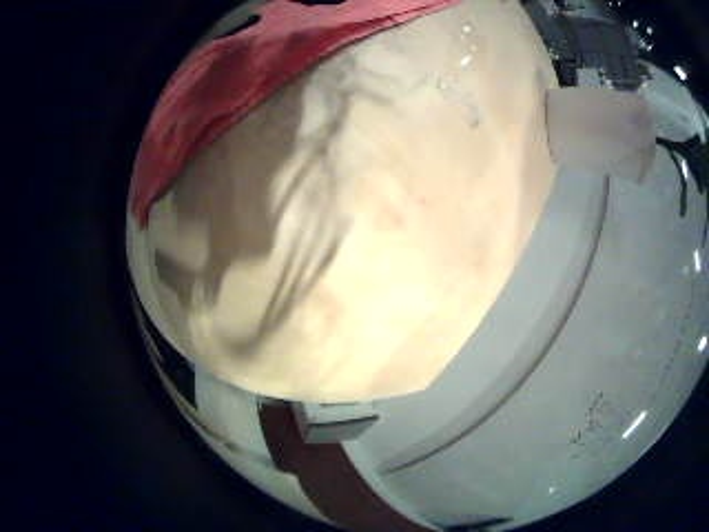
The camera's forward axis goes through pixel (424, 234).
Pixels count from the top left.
The distance from the camera to point x=433, y=87 comes out to 10 cm.
The depth of point x=289, y=260 is 8 cm.
Of point x=461, y=380 and point x=415, y=309, the more remote from the camera is point x=461, y=380.
When point x=304, y=242 and point x=468, y=275 are compared by camera distance, the farther is point x=468, y=275.
Along the camera's viewing axis, point x=360, y=346 is 13 cm out.
As the crow flies, point x=360, y=346 to point x=468, y=275 is 14 cm.
